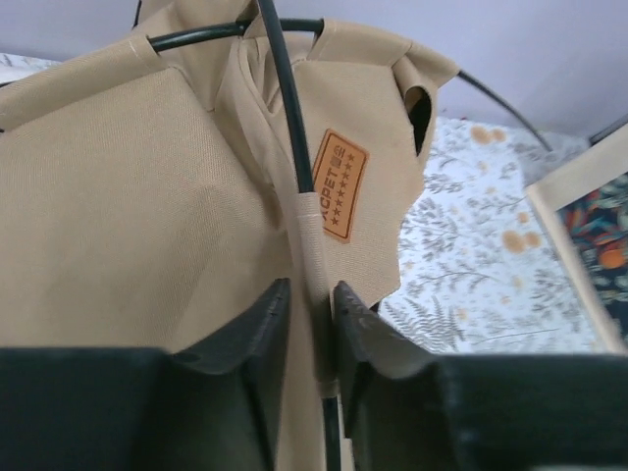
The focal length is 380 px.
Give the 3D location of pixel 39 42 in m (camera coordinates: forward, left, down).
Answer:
(0.484, 0.352, -0.251)

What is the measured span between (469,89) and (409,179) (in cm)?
47.6

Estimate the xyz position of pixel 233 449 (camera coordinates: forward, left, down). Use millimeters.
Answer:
(62, 13, 35)

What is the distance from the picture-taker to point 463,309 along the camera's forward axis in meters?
0.524

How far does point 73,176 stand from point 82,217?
21 mm

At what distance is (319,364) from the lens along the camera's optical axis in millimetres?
137

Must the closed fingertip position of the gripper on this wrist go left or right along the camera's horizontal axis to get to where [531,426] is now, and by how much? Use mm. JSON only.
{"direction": "right", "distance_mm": 19}

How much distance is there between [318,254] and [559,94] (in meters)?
0.701

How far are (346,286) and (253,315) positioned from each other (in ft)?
0.137

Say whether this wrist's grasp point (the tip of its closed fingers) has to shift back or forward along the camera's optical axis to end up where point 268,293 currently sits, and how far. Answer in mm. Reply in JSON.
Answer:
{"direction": "back", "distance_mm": 25}

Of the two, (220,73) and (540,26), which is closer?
(220,73)

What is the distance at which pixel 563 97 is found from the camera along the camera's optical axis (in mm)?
652

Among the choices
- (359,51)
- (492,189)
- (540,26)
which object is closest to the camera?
(359,51)

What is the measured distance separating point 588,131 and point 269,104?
2.638 ft

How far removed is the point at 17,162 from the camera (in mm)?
186

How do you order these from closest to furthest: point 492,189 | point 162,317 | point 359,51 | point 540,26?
point 162,317 < point 359,51 < point 540,26 < point 492,189

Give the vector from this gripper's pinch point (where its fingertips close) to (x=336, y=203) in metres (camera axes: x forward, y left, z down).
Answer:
(0.057, -0.013, -0.038)

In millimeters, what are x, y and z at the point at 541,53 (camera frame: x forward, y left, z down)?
(561, -335, -275)

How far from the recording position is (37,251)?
184mm

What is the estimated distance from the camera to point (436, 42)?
0.531 metres

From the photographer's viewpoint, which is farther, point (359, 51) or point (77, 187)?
point (359, 51)

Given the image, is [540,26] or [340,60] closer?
[340,60]

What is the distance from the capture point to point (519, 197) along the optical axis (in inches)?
25.01

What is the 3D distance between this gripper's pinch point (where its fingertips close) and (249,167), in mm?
77

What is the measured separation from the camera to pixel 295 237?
0.145 m

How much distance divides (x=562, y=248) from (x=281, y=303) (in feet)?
2.077

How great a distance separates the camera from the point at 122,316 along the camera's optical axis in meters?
0.183
